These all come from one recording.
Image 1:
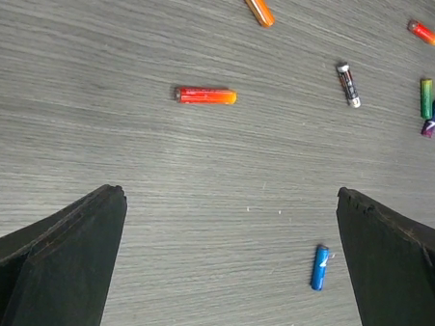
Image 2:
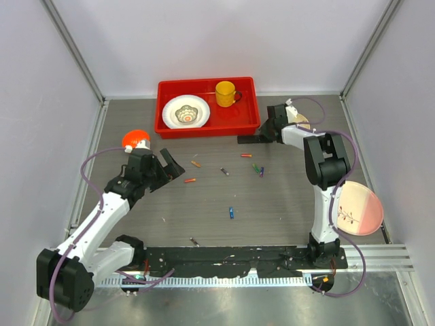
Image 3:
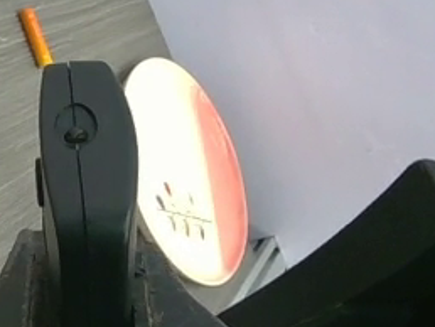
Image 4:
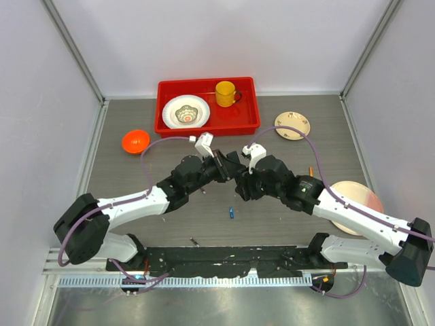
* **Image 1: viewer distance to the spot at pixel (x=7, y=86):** 20.5 centimetres
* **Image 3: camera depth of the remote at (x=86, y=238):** 9.0 centimetres
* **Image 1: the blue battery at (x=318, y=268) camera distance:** 35.8 centimetres
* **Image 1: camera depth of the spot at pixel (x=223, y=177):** 28.8 centimetres
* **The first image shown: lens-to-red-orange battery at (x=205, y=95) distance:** 25.6 centimetres
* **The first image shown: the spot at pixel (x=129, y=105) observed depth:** 24.0 centimetres
